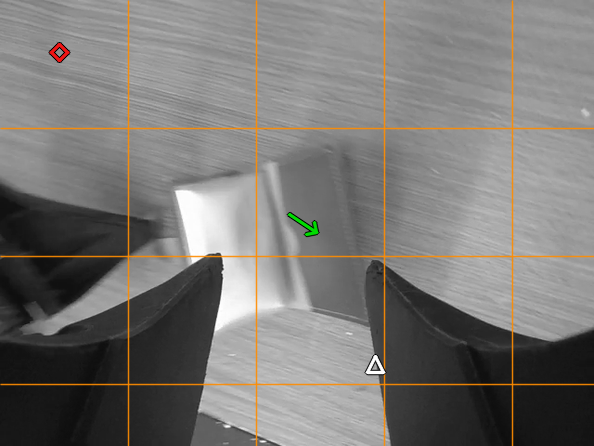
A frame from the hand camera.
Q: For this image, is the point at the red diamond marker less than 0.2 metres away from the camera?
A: no
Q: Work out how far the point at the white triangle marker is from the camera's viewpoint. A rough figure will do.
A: 0.26 metres from the camera.
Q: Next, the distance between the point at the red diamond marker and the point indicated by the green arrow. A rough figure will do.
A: ~0.24 metres
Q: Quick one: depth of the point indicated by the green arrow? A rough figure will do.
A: Estimated at 0.25 metres.
